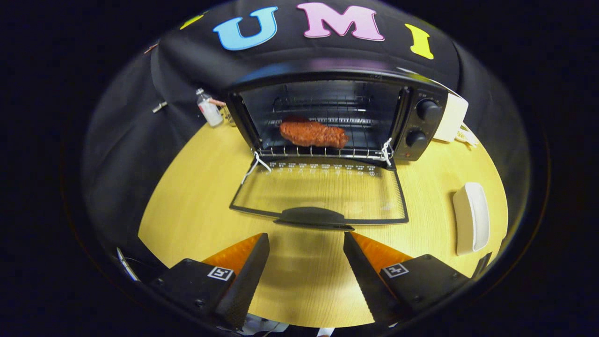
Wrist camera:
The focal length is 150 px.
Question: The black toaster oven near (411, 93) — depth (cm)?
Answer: About 13.5 cm.

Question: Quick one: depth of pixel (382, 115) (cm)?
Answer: About 23.8 cm.

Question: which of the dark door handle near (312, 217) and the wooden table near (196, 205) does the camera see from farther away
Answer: The wooden table.

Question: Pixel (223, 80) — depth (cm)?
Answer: About 56.2 cm.

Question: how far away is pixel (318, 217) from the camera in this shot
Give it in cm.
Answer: About 21.5 cm.

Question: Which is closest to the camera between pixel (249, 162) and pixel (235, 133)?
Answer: Pixel (249, 162).

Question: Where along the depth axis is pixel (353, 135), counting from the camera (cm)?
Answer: About 29.6 cm.

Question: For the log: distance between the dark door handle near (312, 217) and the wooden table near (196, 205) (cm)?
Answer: About 26.4 cm.

